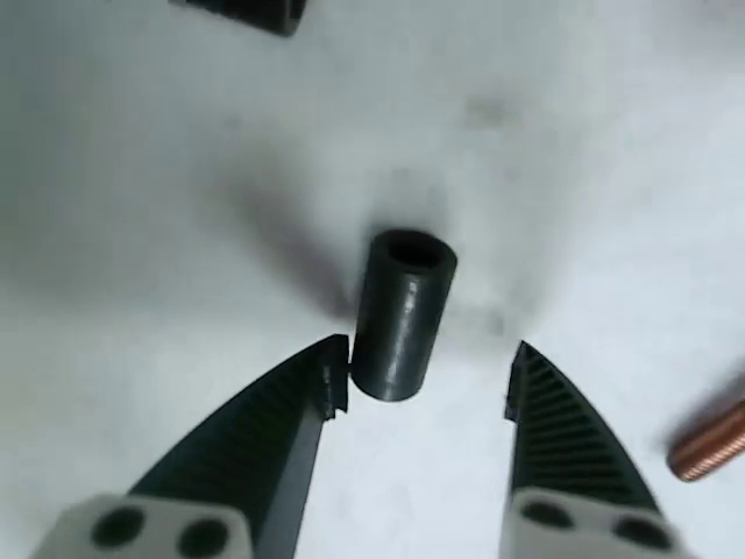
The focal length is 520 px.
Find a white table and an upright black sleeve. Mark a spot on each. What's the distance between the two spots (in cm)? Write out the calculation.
White table: pixel (139, 176), depth ≈ 12.9 cm
Upright black sleeve: pixel (402, 315), depth ≈ 13.0 cm
Offset across the image ≈ 7.3 cm
Depth offset = 13.0 - 12.9 = 0.1 cm
Distance = √(offset across the image² + depth offset²) = √(7.3² + 0.1²) = 7.3 cm
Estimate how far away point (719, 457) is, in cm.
15.9
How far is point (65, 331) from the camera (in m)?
0.161
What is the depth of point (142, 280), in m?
0.148
